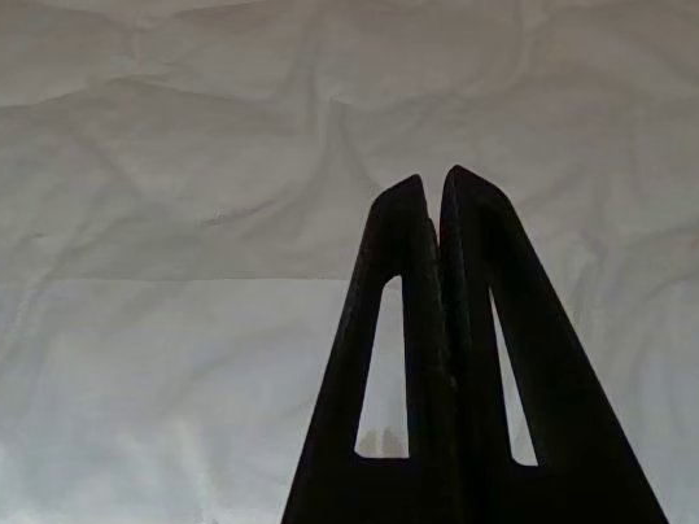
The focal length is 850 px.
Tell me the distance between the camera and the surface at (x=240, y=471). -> ~0.385 m
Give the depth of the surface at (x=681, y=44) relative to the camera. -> ~0.612 m
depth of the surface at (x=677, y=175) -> ~0.503 m
